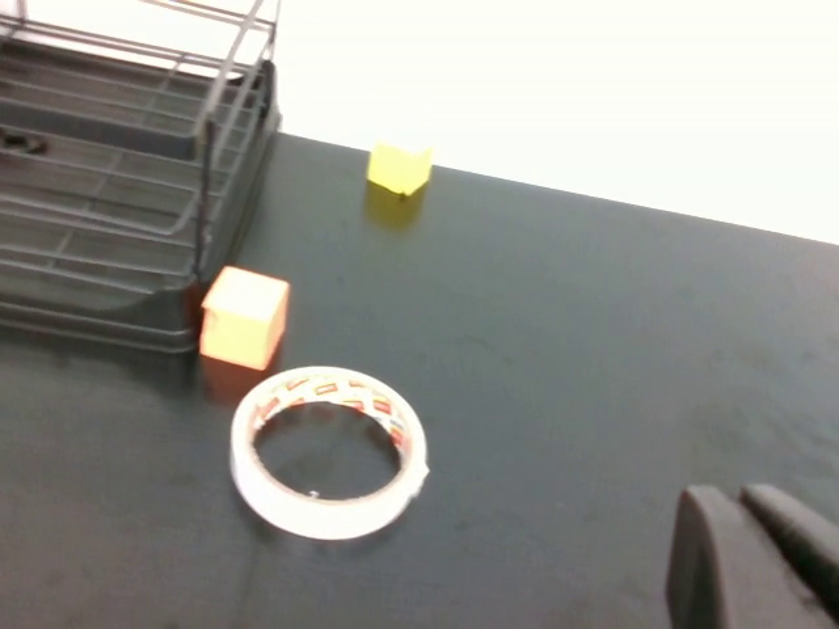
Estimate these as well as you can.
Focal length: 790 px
the yellow cube at (400, 171) breadth - 0.034 m.
the tape roll measured width - 0.094 m.
distance from camera to the tape roll - 0.370 m.
length estimate for the yellow cube at (400, 171) - 0.050 m.
